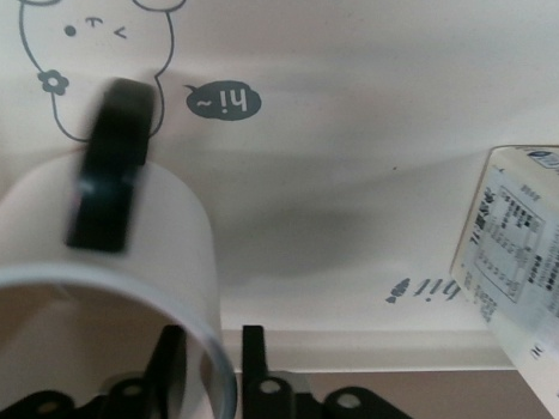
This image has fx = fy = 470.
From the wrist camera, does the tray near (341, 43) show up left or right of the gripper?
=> right
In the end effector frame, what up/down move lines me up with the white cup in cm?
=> up: 0.2 centimetres
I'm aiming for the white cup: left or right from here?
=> left
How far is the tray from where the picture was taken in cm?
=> 16.8 centimetres
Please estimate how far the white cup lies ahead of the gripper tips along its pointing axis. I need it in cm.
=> 2.9 centimetres
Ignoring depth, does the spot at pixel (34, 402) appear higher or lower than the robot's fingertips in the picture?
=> lower
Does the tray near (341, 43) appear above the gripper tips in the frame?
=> yes
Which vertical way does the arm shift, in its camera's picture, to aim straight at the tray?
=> up
